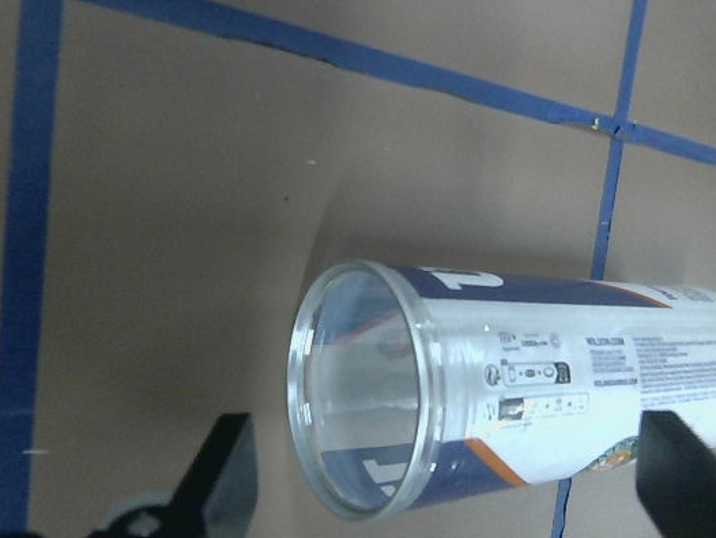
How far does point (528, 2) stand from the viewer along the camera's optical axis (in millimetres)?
259

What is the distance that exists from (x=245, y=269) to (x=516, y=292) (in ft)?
0.29

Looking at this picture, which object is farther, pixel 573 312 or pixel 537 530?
pixel 537 530

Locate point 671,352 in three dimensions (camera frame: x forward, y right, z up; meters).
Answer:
(0.228, 0.116, -0.031)

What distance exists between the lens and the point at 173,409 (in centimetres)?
20.4

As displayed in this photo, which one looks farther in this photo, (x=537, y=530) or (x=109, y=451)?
(x=537, y=530)

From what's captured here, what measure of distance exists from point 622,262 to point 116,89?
9.63 inches

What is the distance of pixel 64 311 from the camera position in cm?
18.4

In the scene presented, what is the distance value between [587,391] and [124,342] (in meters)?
0.14

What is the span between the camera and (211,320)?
207 mm

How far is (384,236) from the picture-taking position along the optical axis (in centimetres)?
23.7

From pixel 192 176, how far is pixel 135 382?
2.54 inches

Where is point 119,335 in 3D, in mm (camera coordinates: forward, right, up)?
(192, -70, -20)

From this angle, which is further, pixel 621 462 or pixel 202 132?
pixel 621 462

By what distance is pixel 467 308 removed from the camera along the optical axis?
189 mm

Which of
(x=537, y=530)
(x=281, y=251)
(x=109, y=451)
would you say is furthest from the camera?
(x=537, y=530)

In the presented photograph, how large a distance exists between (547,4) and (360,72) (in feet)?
0.33

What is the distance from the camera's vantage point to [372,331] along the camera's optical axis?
20.8 centimetres

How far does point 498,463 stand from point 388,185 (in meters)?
0.10

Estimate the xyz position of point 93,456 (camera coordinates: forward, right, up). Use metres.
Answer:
(0.193, -0.078, -0.056)

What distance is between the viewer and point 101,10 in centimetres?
17.9

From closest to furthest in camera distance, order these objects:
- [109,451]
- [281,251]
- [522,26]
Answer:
[109,451] → [281,251] → [522,26]

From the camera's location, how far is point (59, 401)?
0.612 feet
